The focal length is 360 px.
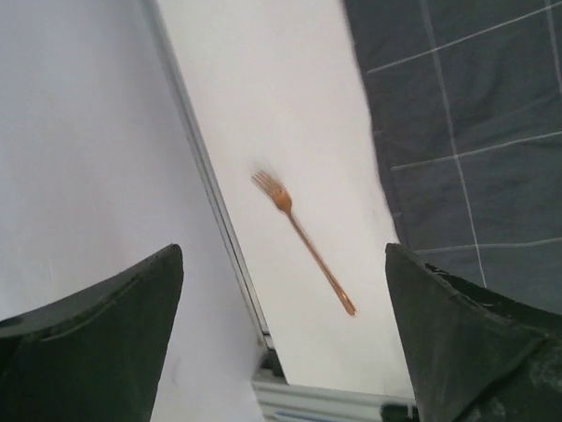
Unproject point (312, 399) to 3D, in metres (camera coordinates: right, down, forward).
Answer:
(0.047, 0.284, 0.546)

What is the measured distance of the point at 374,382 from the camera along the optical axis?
0.482 m

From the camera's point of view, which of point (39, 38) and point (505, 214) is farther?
point (39, 38)

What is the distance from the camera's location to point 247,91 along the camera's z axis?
0.419m

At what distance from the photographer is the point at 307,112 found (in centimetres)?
39.3

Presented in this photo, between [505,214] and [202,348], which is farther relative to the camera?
[202,348]

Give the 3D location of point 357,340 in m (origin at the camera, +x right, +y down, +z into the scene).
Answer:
(0.100, 0.168, 0.469)

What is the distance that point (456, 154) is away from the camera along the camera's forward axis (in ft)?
1.082

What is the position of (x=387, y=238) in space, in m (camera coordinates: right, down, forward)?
(0.119, 0.031, 0.401)

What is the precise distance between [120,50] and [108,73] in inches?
1.55

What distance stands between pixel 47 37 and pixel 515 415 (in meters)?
0.484

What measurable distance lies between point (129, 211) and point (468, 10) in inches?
16.07

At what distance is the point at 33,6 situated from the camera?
0.375 m

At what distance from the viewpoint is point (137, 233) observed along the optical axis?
1.476 feet

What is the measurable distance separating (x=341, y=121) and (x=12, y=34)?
33.7 cm

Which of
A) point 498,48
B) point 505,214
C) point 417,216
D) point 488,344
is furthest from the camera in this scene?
point 417,216

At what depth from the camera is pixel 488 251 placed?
1.142 ft

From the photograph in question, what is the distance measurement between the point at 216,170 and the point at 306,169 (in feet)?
0.428

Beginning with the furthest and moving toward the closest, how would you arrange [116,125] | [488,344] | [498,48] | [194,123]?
[194,123], [116,125], [498,48], [488,344]

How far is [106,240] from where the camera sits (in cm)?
41.5

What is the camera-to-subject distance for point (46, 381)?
0.067 metres

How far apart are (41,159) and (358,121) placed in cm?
32.4
